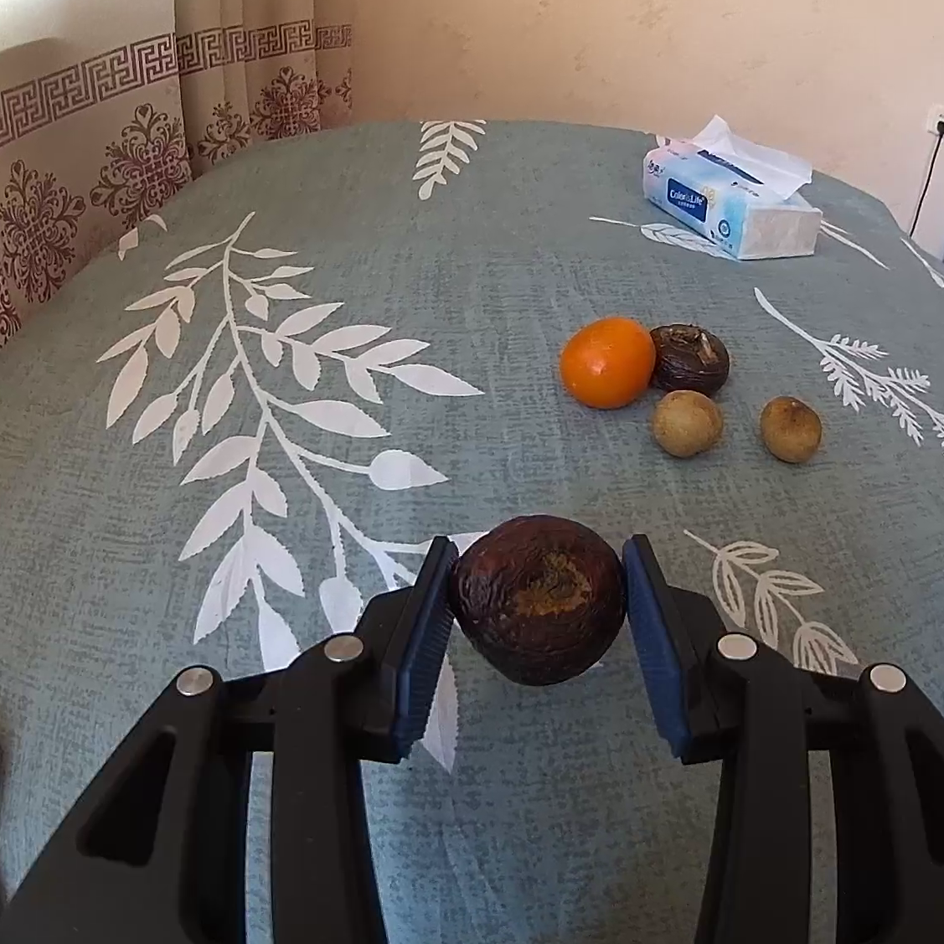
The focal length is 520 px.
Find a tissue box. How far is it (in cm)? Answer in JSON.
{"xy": [692, 184], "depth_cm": 34.2}
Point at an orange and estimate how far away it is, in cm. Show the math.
Location: (608, 362)
Endpoints: (559, 362), (655, 362)
Apparent size = 655 - 559 = 96 px
True size ≈ 4.0 cm
Distance from the camera = focal length × true size / apparent size = 520 × 4.0 / 96 = 21.7 cm
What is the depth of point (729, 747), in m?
0.06
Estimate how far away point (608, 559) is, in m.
0.11
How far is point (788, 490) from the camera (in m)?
0.19
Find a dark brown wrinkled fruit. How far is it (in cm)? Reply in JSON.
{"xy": [538, 592], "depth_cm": 10.0}
